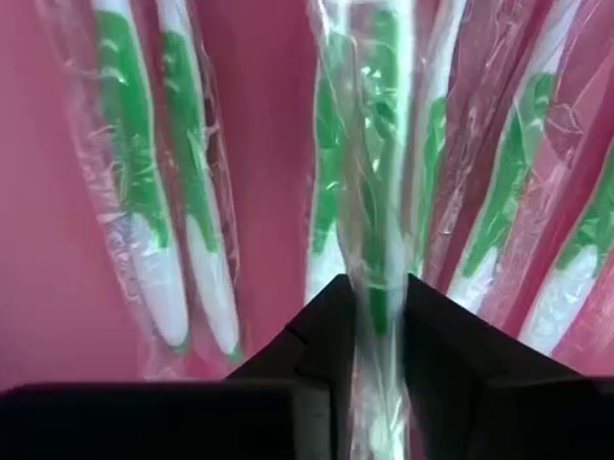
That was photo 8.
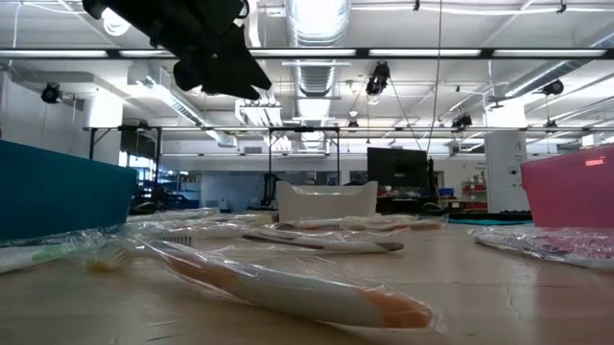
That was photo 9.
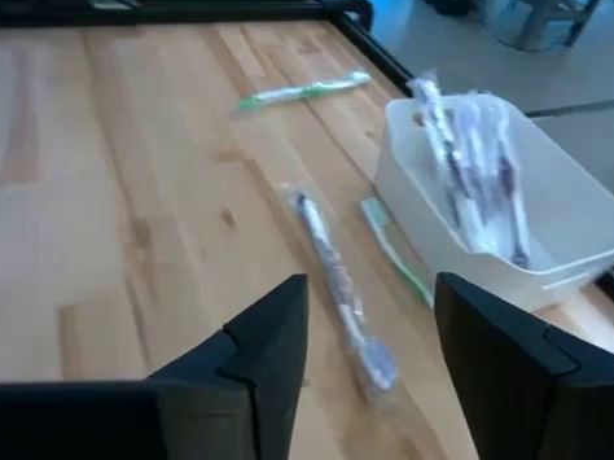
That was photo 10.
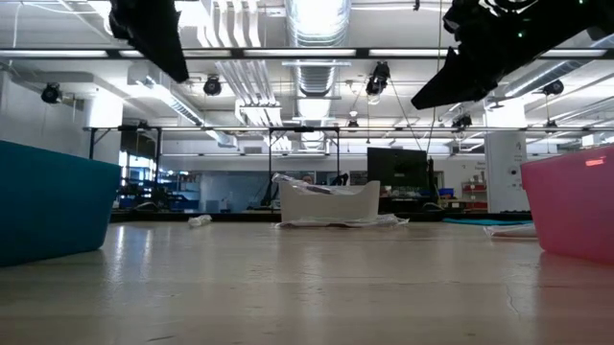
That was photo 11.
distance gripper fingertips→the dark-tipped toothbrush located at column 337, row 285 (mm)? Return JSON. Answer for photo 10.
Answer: {"answer_mm": 212}
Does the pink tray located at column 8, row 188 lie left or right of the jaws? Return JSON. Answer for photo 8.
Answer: {"answer": "left"}
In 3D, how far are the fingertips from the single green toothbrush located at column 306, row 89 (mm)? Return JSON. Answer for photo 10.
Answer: {"answer_mm": 426}
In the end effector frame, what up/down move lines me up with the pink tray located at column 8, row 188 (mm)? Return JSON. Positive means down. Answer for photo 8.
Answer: {"down_mm": -23}
